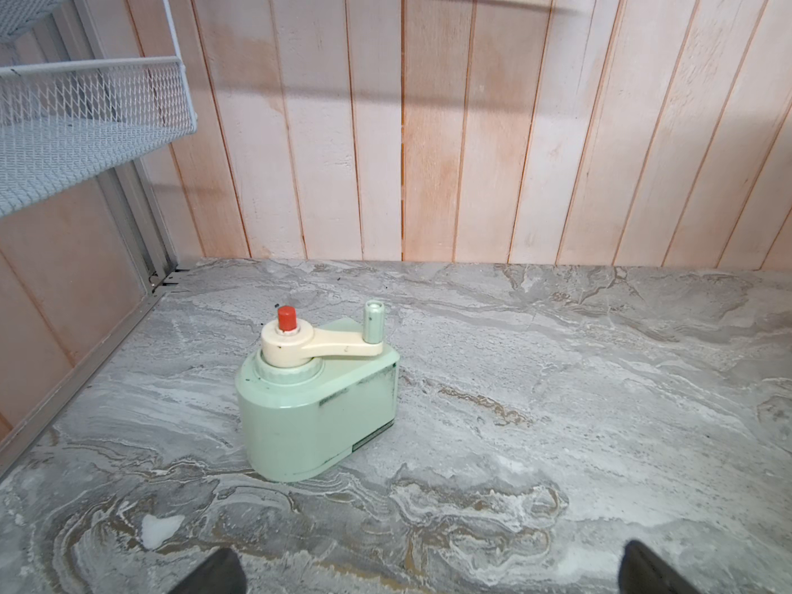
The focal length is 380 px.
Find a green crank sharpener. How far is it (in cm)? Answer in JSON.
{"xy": [315, 384], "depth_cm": 19.2}
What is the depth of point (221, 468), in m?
0.229
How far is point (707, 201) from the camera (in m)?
0.474
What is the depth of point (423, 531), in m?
0.208
